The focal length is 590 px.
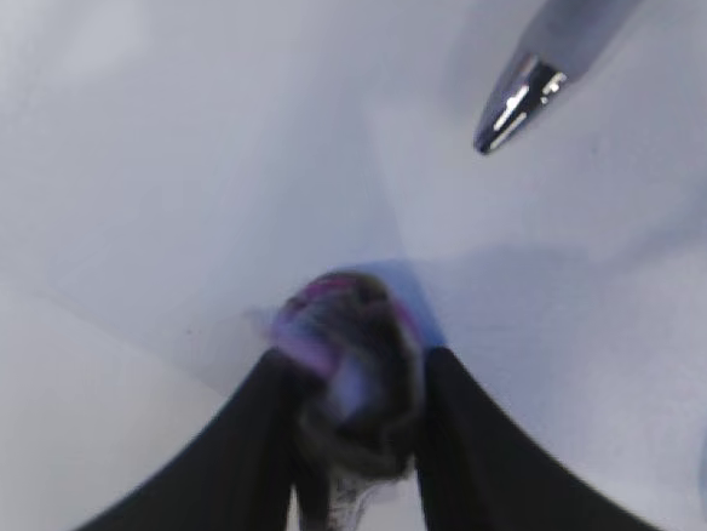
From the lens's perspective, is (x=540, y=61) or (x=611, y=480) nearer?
(x=540, y=61)

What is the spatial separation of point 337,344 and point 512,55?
55mm

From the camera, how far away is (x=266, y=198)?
10.4 cm

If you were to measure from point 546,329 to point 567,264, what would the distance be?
0.046 ft

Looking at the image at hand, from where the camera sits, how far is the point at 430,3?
0.294ft

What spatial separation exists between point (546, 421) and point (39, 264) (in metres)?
0.104

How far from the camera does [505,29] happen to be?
0.298 feet

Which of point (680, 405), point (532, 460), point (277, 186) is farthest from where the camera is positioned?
point (680, 405)

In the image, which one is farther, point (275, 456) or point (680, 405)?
point (680, 405)

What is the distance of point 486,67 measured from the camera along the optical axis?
0.093m

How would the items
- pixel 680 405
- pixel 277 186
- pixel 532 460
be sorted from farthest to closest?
pixel 680 405
pixel 277 186
pixel 532 460

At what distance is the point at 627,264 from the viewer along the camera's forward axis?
10.9 centimetres

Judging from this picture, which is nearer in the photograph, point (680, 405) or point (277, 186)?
point (277, 186)

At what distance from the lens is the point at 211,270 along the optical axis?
0.364ft

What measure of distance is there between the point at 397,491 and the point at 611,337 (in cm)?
5.7

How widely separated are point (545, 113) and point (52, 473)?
0.413 ft

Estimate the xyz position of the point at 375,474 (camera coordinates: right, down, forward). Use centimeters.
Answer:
(0.4, 3.5, 10.1)

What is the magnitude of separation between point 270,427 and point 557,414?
6.5 centimetres

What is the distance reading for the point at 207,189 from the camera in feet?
0.340

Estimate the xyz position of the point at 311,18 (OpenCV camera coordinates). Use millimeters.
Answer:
(-6, -38, 91)

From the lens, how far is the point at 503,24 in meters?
0.091

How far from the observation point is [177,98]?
0.317ft

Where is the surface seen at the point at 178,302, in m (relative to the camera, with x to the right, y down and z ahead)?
(-0.033, 0.007, 0.114)
